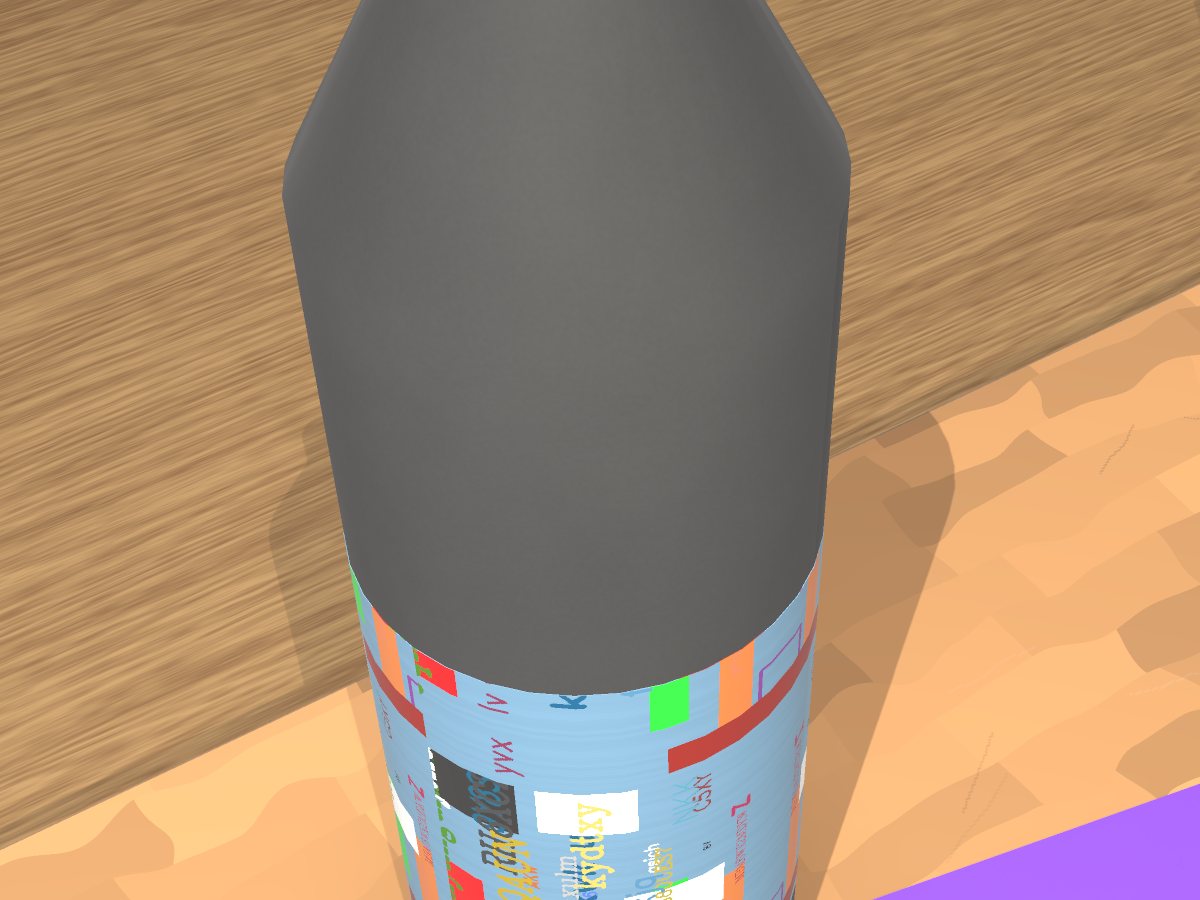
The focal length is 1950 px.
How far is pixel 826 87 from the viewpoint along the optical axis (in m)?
1.936

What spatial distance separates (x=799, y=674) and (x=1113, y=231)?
58.61 inches

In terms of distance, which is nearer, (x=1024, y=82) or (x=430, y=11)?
(x=430, y=11)

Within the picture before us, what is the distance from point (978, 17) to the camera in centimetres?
201.4

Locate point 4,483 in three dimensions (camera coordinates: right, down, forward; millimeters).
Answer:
(-484, 27, 1587)

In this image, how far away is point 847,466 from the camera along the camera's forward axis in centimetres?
57.8

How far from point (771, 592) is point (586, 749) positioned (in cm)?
4.3

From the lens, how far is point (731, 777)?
0.359 meters

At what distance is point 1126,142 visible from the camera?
186.0 cm

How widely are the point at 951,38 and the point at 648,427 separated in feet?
5.869

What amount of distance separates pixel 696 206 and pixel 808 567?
9.3 cm

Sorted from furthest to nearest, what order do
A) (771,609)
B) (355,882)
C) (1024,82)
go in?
1. (1024,82)
2. (355,882)
3. (771,609)

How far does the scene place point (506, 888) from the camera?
1.236ft

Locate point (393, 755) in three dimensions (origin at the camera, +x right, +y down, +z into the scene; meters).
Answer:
(-0.040, 0.059, 0.378)

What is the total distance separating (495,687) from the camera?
33.0cm

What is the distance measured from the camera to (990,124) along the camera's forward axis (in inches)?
74.24

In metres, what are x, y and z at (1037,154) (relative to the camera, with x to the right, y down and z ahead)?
(0.415, -0.280, 1.851)

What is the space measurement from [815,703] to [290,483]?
1.105 meters

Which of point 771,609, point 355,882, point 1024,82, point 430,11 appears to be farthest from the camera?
point 1024,82

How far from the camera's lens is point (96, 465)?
1599 millimetres

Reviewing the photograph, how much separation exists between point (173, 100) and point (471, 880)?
167.8cm

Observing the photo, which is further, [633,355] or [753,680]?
[753,680]

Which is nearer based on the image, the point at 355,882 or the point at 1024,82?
the point at 355,882
